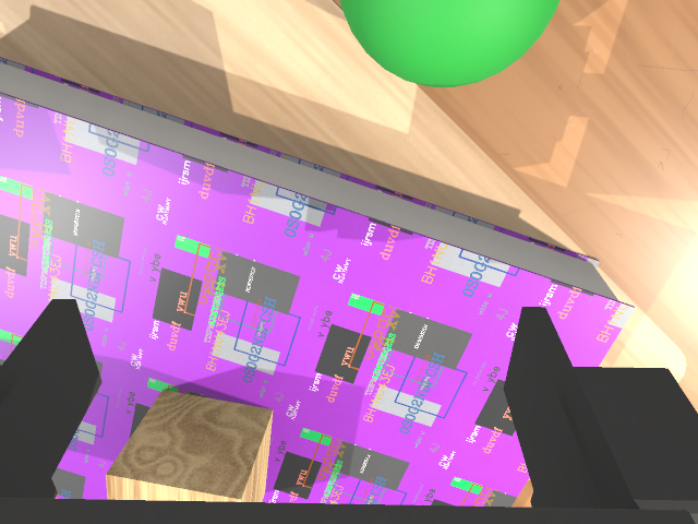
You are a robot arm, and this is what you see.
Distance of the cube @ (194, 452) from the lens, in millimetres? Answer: 159 mm
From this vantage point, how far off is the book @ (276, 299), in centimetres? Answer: 16.4 cm
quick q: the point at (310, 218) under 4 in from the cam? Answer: no
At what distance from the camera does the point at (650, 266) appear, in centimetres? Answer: 18.2 cm
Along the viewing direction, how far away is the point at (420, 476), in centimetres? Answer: 18.5 cm
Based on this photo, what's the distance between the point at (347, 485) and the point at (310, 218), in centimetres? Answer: 9.6 cm
